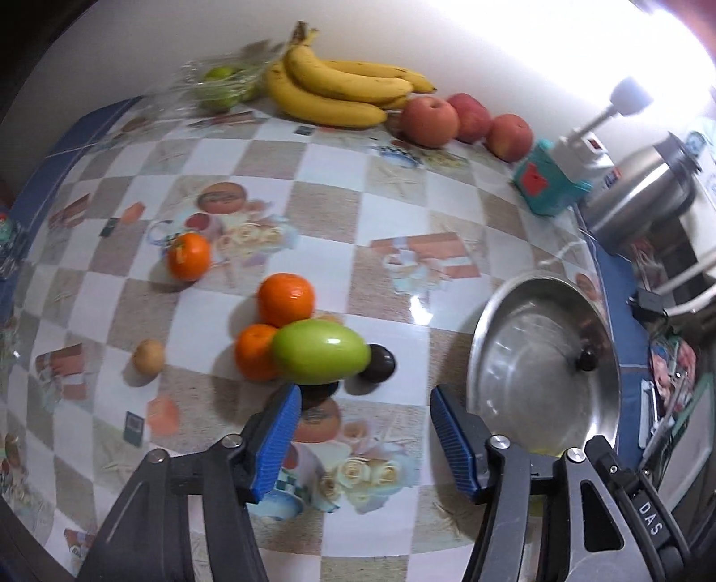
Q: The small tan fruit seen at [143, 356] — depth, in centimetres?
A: 14.0 centimetres
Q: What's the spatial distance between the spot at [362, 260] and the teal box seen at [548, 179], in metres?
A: 0.266 metres
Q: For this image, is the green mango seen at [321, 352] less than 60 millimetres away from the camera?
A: no
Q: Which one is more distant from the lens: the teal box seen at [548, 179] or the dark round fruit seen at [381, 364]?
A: the teal box
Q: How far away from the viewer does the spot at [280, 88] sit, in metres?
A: 0.238 metres
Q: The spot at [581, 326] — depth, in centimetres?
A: 23.8 centimetres
